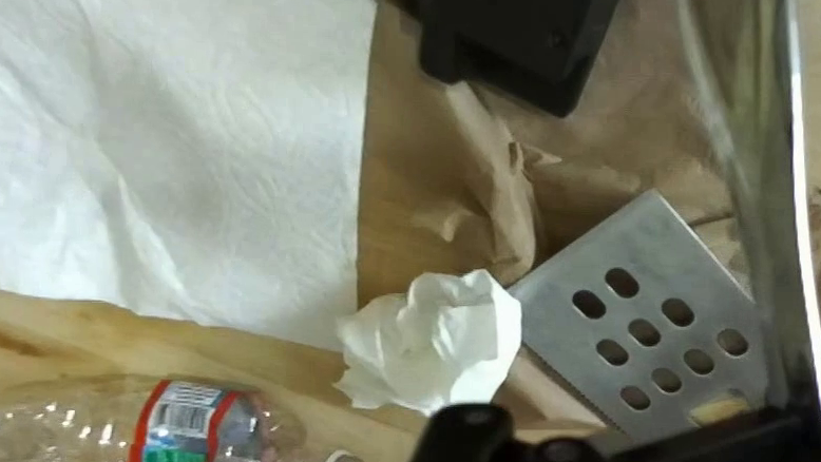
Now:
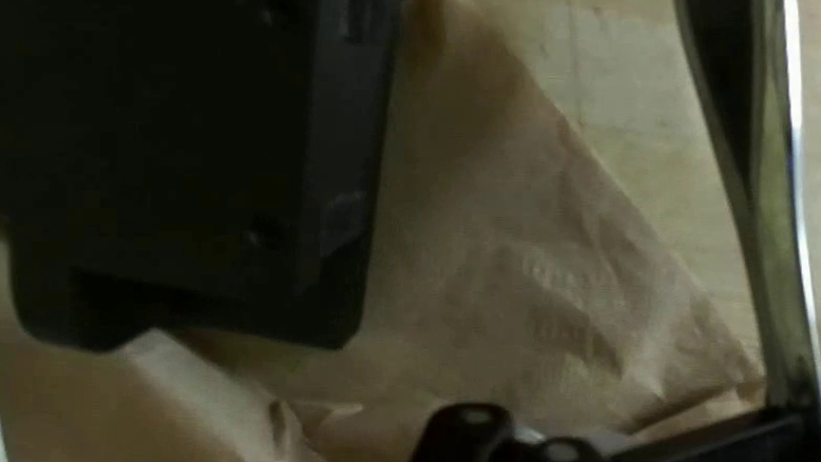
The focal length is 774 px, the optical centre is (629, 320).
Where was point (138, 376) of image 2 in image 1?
[449, 104]
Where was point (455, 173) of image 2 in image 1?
[656, 25]
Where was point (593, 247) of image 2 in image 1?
hidden
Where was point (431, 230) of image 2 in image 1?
[632, 58]
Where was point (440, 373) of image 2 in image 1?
[613, 150]
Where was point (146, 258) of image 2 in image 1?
[494, 37]
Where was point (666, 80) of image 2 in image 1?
out of view
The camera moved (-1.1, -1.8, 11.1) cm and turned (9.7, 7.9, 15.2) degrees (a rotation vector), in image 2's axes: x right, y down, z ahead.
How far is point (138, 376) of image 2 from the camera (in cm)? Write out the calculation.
In image 1: (449, 104)
Lens distortion: small
Corrected for the turn = (449, 104) rotated by (-9.7, -7.9, -15.2) degrees = (305, 301)
Disparity in x = 305 − 138 = 167 px
Pixels from centre = 305 − 629 = -324 px
Depth = (focal length × move right − pixels from centre × move ahead) ÷ disparity = (774 × (-1.1) − (-324) × 11.1) ÷ 167 = (-851.4 − (-3596.4)) ÷ 167 = 2745 ÷ 167 = 16.4 cm
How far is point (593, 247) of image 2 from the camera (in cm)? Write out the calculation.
In image 1: hidden, so can't triangulate
Depth by eye ≈ 17.5 cm
